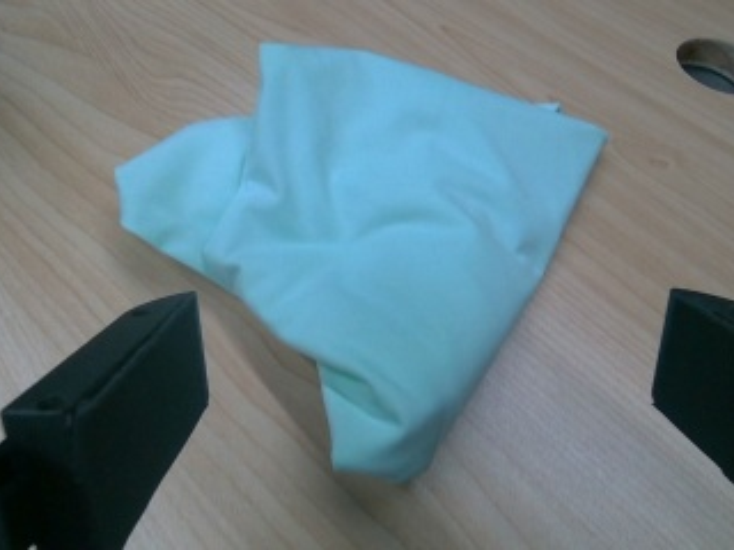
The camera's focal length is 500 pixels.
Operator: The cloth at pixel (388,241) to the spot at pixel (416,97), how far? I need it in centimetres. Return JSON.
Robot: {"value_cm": 6.9}
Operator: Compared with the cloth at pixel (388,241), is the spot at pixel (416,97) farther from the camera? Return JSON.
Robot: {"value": true}
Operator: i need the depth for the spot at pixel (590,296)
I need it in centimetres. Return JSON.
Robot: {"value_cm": 19.1}
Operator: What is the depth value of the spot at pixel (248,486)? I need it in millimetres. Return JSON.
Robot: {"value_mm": 151}
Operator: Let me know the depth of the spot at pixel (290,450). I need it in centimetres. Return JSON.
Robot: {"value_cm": 15.6}
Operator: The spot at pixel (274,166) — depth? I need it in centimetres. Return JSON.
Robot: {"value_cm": 18.0}
